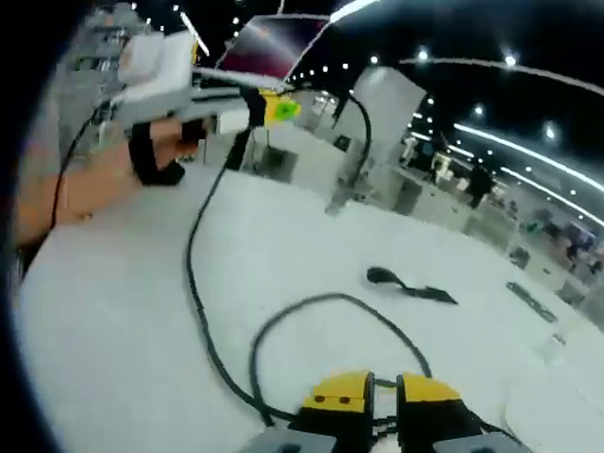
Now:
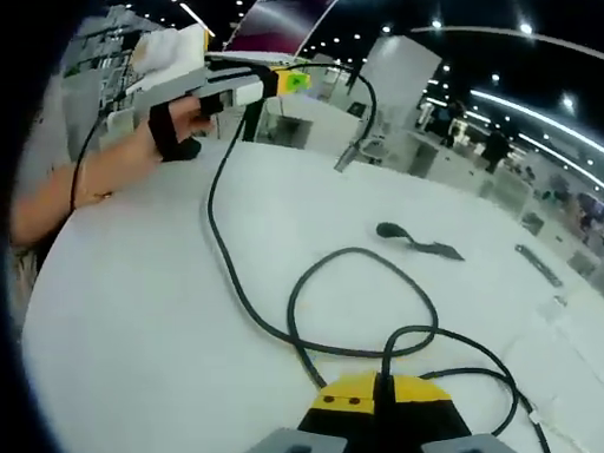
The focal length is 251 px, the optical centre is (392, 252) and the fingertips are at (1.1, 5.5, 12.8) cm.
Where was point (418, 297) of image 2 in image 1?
[404, 346]
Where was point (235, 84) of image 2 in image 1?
[220, 108]
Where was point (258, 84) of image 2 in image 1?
[245, 111]
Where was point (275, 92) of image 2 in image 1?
[262, 121]
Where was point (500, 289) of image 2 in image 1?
[495, 331]
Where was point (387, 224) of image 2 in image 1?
[378, 269]
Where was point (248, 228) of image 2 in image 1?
[225, 266]
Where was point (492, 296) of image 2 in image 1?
[487, 340]
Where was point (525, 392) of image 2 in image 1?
[524, 437]
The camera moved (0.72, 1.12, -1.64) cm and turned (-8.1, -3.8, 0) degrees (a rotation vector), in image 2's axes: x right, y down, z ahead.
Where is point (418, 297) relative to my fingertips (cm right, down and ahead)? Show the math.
Match in image 1: (404, 346)
Lens distortion: too large to triangulate
Depth by eye ≈ 23.1 cm
Right of the camera = (x - centre x) · depth / focal length = (418 - 392) · 23.1 / 251 = 2.4 cm
Down from the camera = (y - centre y) · depth / focal length = (297 - 252) · 23.1 / 251 = 4.1 cm
Offset = (right, down, depth) - fingertips = (2.4, 4.1, 23.1) - (1.1, 5.5, 12.8) = (1.3, -1.4, 10.3) cm
Between the fingers? no
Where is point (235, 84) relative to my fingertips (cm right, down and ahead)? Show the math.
Match in image 1: (220, 108)
Lens distortion: too large to triangulate
Depth by eye ≈ 15.7 cm
Right of the camera ≈ -14.5 cm
Down from the camera ≈ -15.6 cm
Offset = (right, down, depth) - fingertips = (-14.5, -15.6, 15.7) - (1.1, 5.5, 12.8) = (-15.6, -21.1, 2.9) cm
Between the fingers? no
